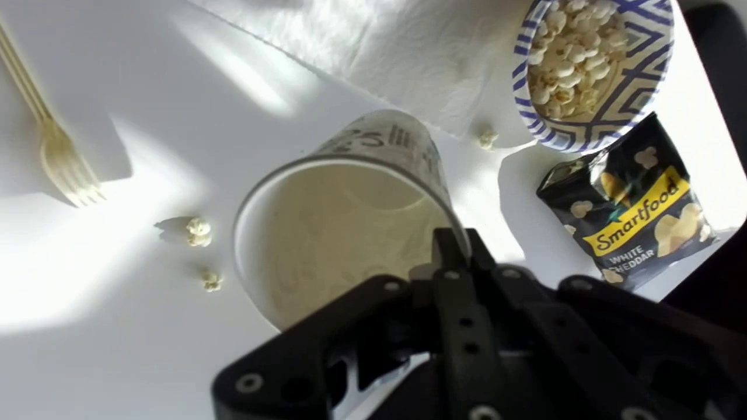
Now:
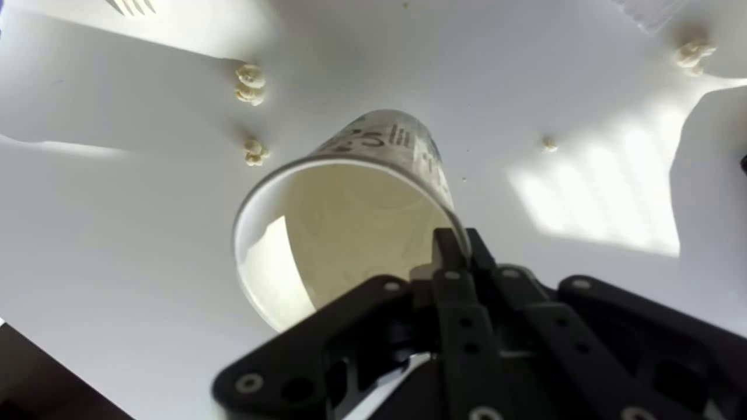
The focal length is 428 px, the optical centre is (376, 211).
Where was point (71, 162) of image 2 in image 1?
[39, 338]
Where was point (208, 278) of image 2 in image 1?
[185, 395]
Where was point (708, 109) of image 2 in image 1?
[507, 167]
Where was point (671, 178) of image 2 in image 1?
[502, 211]
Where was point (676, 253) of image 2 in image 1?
[522, 257]
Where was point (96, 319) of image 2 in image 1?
out of view
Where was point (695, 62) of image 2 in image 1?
[490, 145]
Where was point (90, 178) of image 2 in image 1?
[59, 346]
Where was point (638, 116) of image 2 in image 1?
[470, 181]
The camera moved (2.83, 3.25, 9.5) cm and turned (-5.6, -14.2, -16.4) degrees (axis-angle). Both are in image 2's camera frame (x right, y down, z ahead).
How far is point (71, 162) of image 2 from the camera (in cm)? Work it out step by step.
In image 1: (39, 338)
Lens distortion: small
With the camera's turn undone = (39, 338) rotated by (5.6, 14.2, 16.4) degrees = (175, 209)
Parallax in x = 175 - 71 = 104 px
Pixels from centre = 175 - 376 = -201 px
Depth = (focal length * move right - pixels from centre * move ahead) / parallax = (428 * 2.83 - (-201) * 9.5) / 104 = (1211.24 - (-1909.5)) / 104 = 3120.74 / 104 = 30.0 cm
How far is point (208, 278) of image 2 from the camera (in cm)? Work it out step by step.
In image 1: (185, 395)
Lens distortion: small
With the camera's turn undone = (185, 395) rotated by (5.6, 14.2, 16.4) degrees = (271, 295)
Parallax in x = 271 - 208 = 63 px
Pixels from centre = 271 - 376 = -105 px
Depth = (focal length * move right - pixels from centre * move ahead) / parallax = (428 * 2.83 - (-105) * 9.5) / 63 = (1211.24 - (-997.5)) / 63 = 2208.74 / 63 = 35.1 cm
